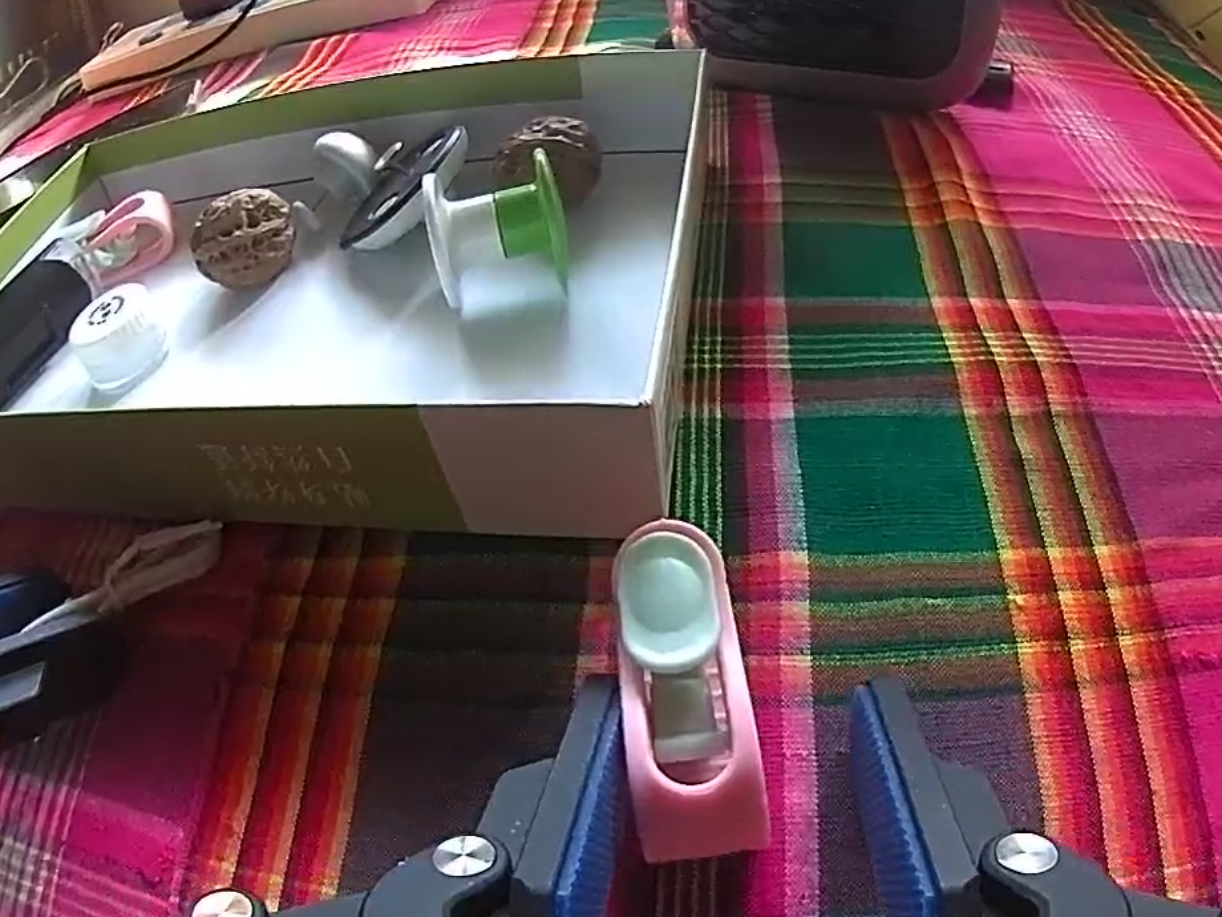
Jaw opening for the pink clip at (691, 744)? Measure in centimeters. Roughly 1.7 cm.
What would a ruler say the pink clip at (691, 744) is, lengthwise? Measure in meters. I make the pink clip at (691, 744) about 0.049 m.
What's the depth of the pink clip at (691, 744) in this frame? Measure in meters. The depth is 0.106 m.
